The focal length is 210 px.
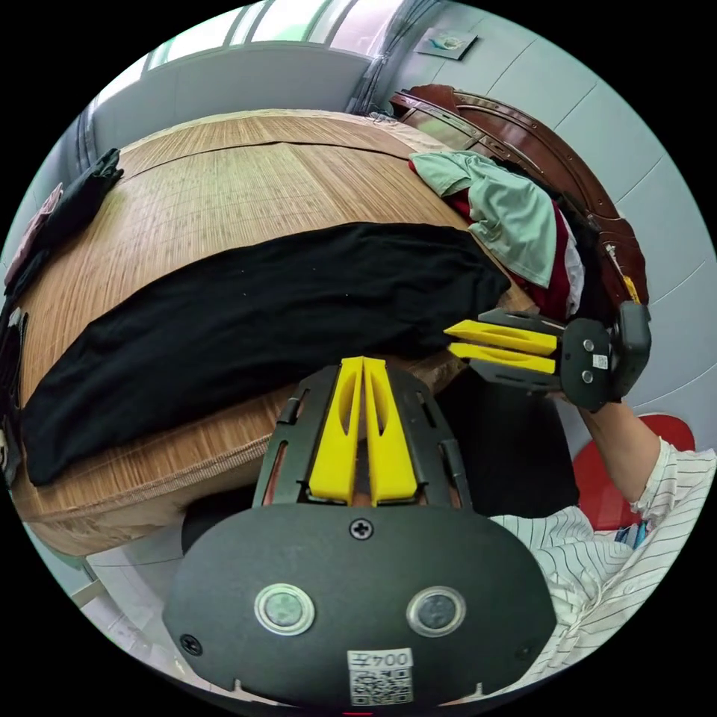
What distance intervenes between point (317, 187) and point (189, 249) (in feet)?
0.995

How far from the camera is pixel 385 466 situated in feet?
0.225

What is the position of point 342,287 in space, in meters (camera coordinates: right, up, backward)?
(-0.023, 0.099, -0.257)

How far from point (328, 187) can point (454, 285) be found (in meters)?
0.354

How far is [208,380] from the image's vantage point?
176 millimetres

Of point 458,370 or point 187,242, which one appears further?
point 458,370

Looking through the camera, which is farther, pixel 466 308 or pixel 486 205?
pixel 486 205

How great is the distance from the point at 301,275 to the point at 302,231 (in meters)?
0.095

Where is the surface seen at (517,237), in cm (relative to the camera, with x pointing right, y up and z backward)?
(42.5, 34.6, -41.1)

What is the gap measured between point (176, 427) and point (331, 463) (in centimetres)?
19.8

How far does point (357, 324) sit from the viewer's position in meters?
0.240

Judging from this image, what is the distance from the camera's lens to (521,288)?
1.596 ft

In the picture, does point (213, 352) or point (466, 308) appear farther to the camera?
point (466, 308)

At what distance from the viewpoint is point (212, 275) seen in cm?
21.0

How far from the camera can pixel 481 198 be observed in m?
0.410

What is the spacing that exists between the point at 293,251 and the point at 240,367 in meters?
0.174

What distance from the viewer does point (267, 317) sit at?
213mm

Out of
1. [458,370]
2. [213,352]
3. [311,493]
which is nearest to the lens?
[311,493]

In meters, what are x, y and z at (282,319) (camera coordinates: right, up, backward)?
(-0.085, 0.050, -0.217)

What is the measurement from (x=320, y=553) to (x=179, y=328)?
25.0 cm

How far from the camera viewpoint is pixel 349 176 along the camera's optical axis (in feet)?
1.384

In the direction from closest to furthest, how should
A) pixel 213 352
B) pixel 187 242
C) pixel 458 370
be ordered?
pixel 213 352, pixel 187 242, pixel 458 370

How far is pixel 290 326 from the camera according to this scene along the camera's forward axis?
21.5 centimetres
